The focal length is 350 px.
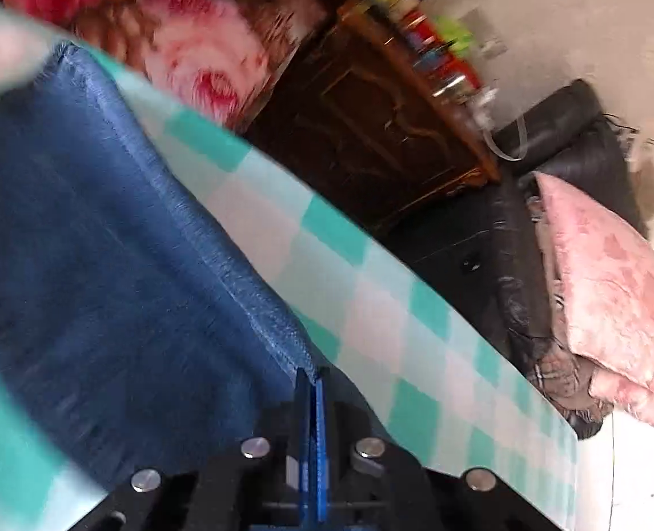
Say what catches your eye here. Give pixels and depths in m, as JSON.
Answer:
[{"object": "pants", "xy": [77, 260], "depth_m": 0.130}, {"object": "dark wooden nightstand", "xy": [374, 134], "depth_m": 0.748}, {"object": "checked cloth", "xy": [374, 288], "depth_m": 0.252}]

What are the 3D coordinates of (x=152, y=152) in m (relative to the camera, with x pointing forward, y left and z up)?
(0.162, 0.090, 0.061)

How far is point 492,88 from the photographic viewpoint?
846 millimetres

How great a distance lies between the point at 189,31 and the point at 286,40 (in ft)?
0.828

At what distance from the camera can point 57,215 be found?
12.9 centimetres

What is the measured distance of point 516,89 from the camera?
0.939 m

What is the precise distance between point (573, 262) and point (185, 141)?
2.523 feet

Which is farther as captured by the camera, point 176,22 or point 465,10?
point 465,10

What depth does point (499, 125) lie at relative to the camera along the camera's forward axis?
966mm

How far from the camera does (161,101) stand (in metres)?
0.194

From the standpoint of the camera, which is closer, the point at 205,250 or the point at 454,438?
the point at 205,250

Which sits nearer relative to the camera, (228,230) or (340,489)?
(340,489)

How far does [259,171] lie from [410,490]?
207 millimetres

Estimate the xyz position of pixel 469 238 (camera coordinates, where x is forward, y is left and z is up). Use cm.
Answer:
(78.3, -33.5, 6.6)

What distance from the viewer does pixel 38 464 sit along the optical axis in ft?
0.277

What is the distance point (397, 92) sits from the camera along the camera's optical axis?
667mm

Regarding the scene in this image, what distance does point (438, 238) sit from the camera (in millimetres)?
866

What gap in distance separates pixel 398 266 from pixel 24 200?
260mm
